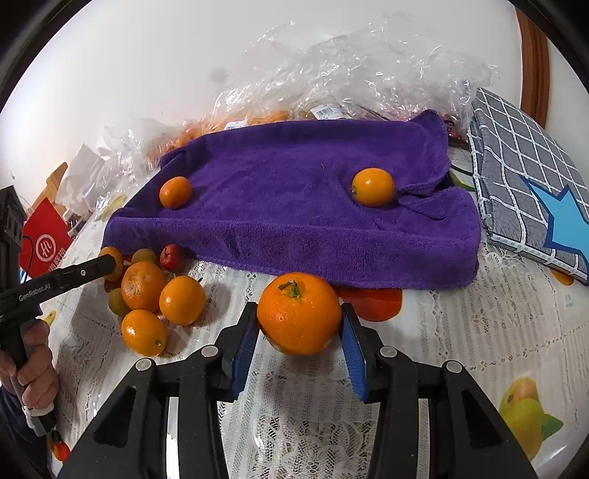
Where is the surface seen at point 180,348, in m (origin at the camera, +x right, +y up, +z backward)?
(-0.080, -0.066, -0.128)

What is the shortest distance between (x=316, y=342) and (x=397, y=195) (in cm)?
13.8

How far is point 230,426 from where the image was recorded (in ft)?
0.303

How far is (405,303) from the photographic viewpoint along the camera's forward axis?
0.125 metres

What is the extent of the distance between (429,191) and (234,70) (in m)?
0.397

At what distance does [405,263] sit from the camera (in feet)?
0.383

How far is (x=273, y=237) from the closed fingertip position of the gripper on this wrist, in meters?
0.048

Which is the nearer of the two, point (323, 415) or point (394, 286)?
point (323, 415)

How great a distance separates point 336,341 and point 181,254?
13.4 centimetres

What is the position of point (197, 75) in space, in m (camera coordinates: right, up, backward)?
(-0.219, 0.377, -0.345)

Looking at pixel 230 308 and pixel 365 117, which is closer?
pixel 230 308

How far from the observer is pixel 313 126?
0.873 feet

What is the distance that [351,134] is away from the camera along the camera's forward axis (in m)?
0.255

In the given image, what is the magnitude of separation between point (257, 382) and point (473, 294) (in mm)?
147

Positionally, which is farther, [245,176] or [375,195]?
[245,176]

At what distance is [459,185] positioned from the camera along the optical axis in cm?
19.7

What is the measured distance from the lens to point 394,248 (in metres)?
0.115

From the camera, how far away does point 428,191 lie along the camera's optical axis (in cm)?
15.4

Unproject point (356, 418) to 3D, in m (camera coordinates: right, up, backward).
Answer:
(0.029, -0.084, -0.089)

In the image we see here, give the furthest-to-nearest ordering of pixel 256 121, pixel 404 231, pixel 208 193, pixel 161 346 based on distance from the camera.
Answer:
pixel 256 121 → pixel 208 193 → pixel 404 231 → pixel 161 346

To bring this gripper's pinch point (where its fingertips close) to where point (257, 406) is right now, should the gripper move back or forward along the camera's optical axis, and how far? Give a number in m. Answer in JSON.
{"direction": "back", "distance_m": 0.030}

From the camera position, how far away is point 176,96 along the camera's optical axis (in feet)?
1.247

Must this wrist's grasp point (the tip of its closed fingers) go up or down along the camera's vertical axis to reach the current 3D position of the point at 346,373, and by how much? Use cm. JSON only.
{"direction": "down", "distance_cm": 2.9}

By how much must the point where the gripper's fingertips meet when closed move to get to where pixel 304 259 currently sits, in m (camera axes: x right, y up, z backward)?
(0.003, 0.031, -0.007)

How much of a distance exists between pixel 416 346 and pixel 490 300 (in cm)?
6.7

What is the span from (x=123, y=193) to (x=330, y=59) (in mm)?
435

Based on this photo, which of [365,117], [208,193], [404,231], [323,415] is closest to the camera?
[323,415]
